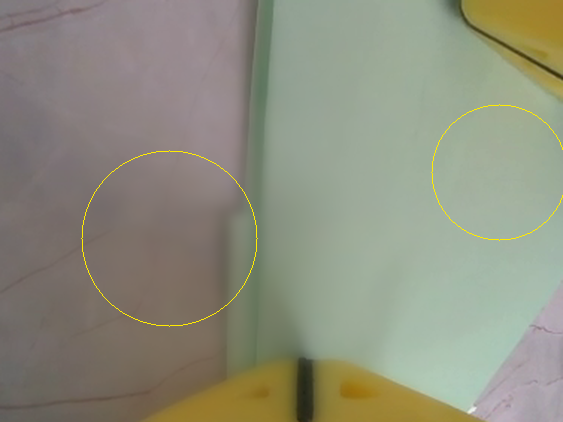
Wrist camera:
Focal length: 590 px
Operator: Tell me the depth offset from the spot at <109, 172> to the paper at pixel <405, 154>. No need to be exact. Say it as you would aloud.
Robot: Twenty-three millimetres.
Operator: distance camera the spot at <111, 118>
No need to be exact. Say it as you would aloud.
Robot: Seventy-two millimetres.
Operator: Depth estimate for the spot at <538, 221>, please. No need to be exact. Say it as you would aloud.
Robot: One hundred nineteen millimetres.
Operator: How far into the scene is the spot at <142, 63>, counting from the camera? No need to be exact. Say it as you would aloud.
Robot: Seventy-three millimetres.
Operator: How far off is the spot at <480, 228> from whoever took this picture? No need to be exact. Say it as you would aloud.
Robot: One hundred ten millimetres.
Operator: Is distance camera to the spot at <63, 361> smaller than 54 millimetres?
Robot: No.
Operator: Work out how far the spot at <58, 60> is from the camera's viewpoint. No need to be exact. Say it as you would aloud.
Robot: Sixty-eight millimetres.
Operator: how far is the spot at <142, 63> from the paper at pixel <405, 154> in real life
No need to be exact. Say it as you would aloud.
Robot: Forty-six millimetres.
